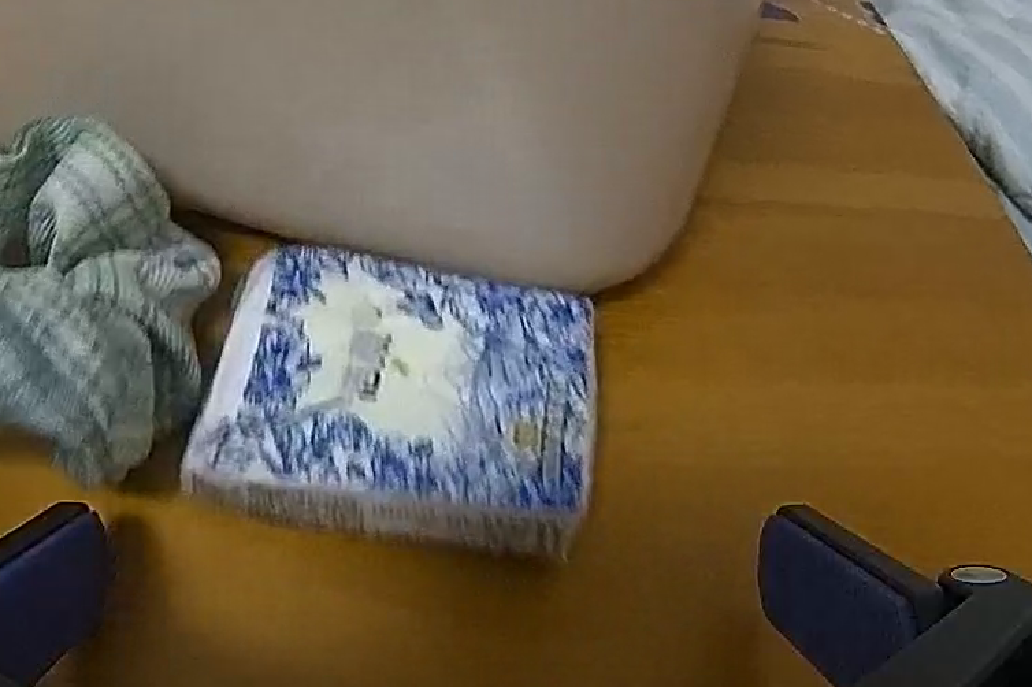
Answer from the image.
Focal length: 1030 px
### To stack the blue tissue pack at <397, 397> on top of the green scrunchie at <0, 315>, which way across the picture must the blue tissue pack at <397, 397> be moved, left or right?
Left.

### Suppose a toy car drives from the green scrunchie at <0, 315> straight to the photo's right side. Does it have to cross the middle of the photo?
Yes.

